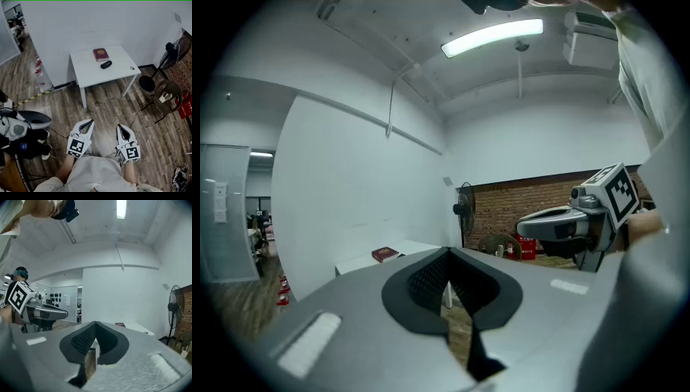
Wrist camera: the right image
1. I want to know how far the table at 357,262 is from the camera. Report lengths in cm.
Approx. 68.8 cm
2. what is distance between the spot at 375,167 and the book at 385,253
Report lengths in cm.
Approx. 81.0 cm
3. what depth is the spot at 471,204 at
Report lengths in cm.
Approx. 152.0 cm
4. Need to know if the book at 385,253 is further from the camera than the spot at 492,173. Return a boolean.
False
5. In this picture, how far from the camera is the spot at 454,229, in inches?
Approx. 84.3 in
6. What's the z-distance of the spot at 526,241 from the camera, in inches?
Approx. 58.5 in
